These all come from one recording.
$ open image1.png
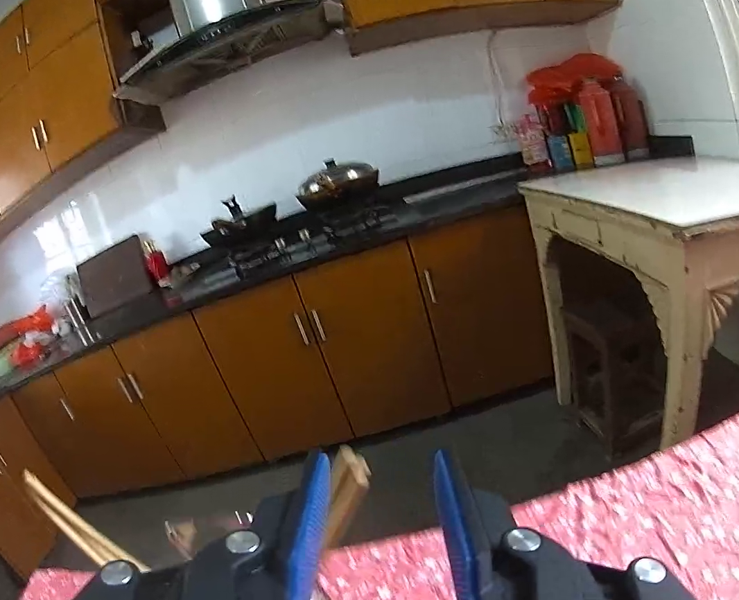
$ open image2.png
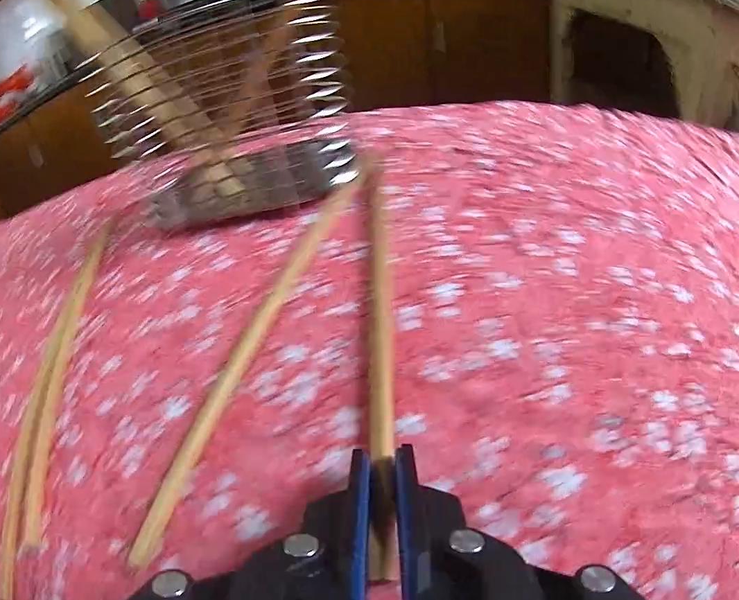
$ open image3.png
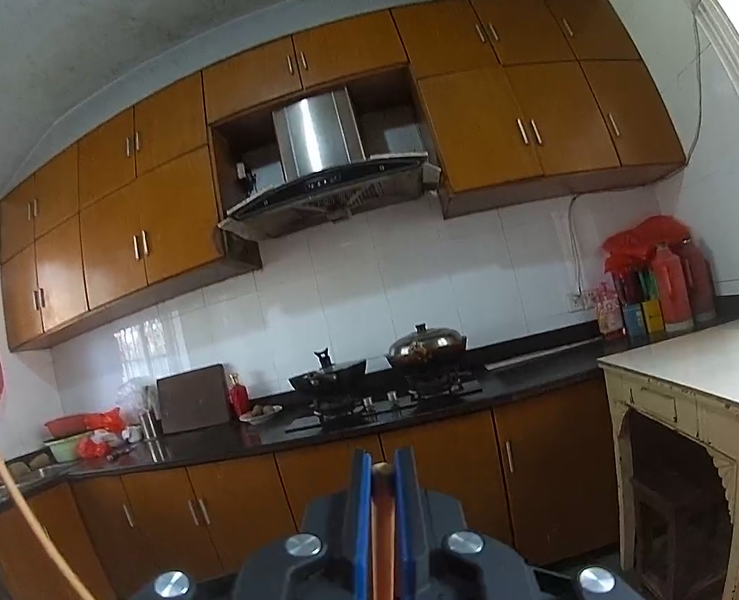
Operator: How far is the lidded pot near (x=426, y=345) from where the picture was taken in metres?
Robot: 1.51
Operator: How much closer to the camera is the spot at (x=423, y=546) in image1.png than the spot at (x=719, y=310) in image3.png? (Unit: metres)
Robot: 1.00
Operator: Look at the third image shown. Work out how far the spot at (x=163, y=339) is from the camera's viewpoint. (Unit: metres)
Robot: 2.05
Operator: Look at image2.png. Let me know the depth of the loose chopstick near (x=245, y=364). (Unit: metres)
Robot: 0.17
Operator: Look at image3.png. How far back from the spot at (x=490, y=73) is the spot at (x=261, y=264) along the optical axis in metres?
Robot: 0.45
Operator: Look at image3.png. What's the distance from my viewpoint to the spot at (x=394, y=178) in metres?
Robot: 1.57
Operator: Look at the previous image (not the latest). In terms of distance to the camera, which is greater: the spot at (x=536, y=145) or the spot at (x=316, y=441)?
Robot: spot at (x=536, y=145)
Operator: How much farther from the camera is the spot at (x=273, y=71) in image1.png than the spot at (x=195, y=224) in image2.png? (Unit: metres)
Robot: 1.37
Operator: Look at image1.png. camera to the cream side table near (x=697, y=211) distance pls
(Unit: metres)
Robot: 0.54
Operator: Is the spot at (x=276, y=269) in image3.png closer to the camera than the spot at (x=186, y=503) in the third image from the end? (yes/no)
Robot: no
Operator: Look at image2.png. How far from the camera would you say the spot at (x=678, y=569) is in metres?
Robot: 0.08
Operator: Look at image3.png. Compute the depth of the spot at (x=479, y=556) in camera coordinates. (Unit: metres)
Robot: 0.06
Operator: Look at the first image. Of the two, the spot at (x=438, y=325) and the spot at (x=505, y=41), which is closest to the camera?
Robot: spot at (x=438, y=325)
